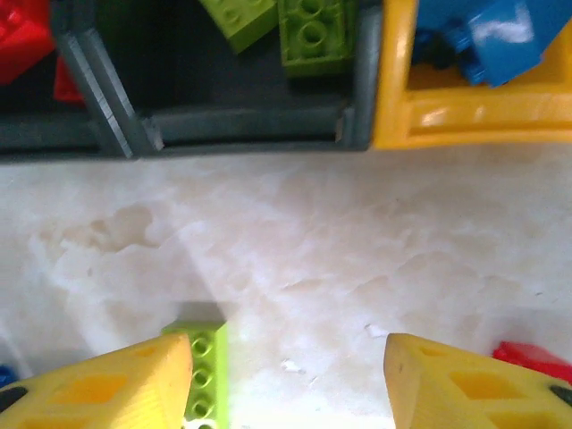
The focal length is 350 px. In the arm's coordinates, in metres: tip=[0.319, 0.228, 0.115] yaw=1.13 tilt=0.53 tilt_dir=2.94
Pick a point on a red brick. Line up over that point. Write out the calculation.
Red brick: pixel (532, 358)
Going straight down, the gripper lands at: (312, 292)
Error right in the image ≈ 0.106 m
Error up in the image ≈ -0.027 m
Image right, in the arm's axes = (cos(yaw), sin(yaw)) = (cos(1.13), sin(1.13)) = (0.427, 0.904)
Image up, in the arm's axes = (-sin(yaw), cos(yaw)) = (-0.904, 0.427)
Move = error right · image right + error up · image up = 0.106 · (0.427, 0.904) + (-0.027) · (-0.904, 0.427) = (0.070, 0.084) m
Goal = tip + move = (0.319, 0.228) + (0.070, 0.084) = (0.389, 0.312) m
Distance to move = √(0.070² + 0.084²) = 0.109 m
Lined up before moving (within 0.02 m)? 0.109 ≥ 0.02, so no
